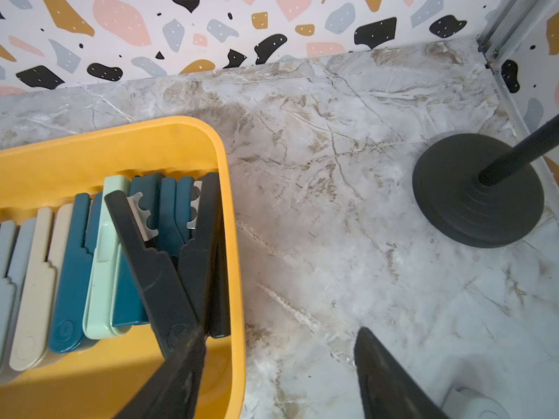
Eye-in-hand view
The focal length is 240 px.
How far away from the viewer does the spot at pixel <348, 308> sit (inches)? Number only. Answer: 8.6
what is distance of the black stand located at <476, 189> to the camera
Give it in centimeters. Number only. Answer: 22.4
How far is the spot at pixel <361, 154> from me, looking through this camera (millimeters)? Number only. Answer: 270
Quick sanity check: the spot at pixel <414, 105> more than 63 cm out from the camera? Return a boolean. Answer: false
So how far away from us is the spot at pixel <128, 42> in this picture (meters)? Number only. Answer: 0.316
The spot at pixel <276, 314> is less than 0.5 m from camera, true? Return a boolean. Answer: true
